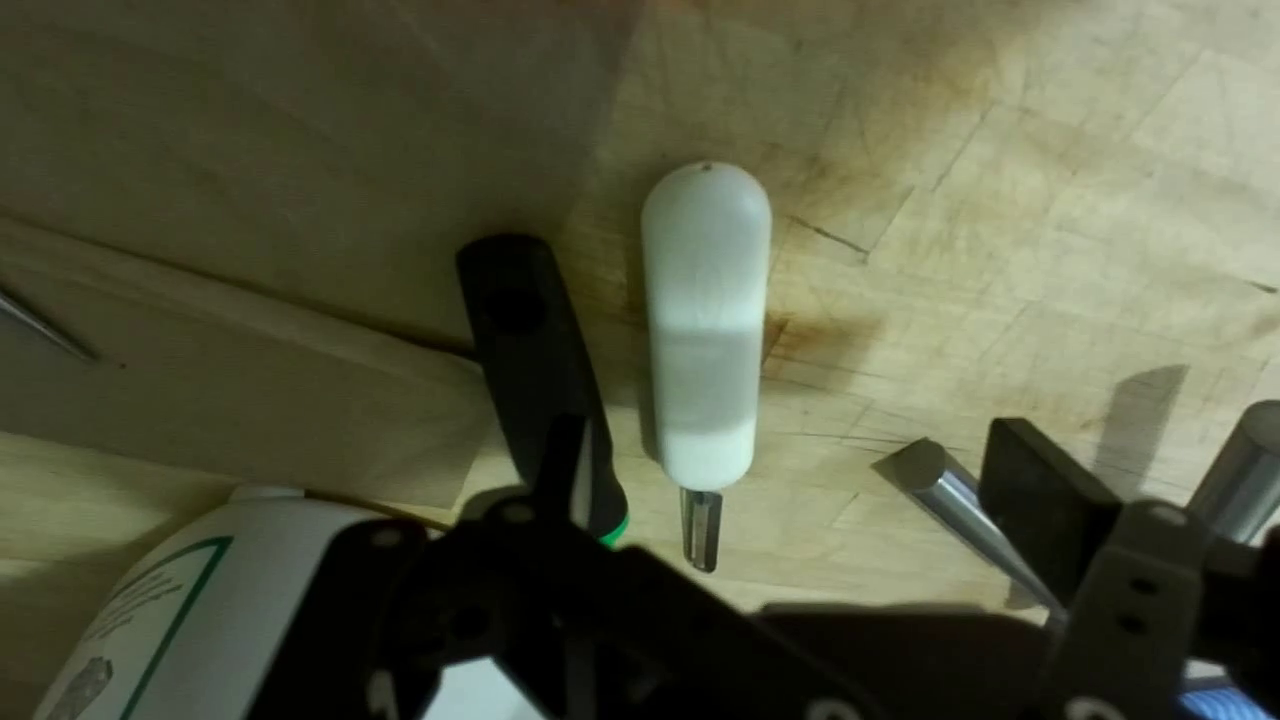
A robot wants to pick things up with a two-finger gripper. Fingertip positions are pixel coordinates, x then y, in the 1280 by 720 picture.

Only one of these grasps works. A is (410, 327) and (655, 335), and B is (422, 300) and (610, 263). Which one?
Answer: B

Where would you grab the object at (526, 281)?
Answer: [[456, 350], [613, 327]]

